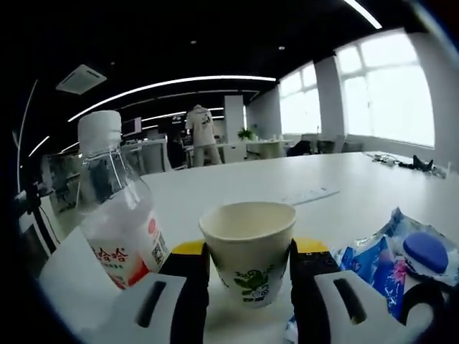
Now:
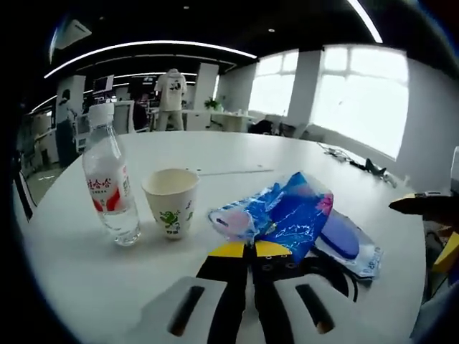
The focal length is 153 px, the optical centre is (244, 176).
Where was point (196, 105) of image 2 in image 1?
[230, 138]
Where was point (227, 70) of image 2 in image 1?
[252, 98]
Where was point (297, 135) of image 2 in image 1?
[339, 149]
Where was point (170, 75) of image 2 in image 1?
[197, 111]
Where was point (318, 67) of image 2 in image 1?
[337, 73]
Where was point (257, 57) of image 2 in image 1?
[276, 79]
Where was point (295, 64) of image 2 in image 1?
[314, 77]
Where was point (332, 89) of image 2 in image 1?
[356, 92]
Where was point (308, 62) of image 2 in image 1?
[326, 72]
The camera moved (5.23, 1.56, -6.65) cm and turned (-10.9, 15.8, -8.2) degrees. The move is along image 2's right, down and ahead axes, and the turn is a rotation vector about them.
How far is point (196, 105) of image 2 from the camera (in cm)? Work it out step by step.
Match in image 1: (230, 138)
Lens distortion: too large to triangulate
Depth by eye ≈ 476.1 cm
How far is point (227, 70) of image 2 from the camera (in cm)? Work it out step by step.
Match in image 1: (252, 98)
Lens distortion: too large to triangulate
Depth by eye ≈ 511.6 cm
